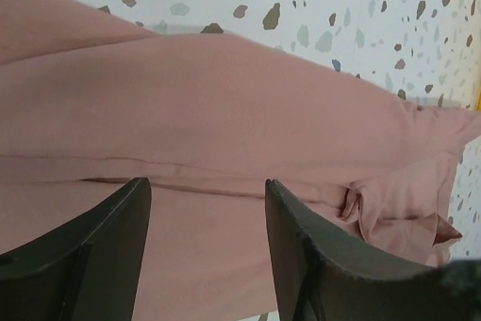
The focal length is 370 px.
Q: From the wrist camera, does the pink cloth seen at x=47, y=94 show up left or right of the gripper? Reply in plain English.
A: Easy: left.
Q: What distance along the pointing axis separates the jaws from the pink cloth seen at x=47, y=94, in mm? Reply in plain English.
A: About 61 mm.
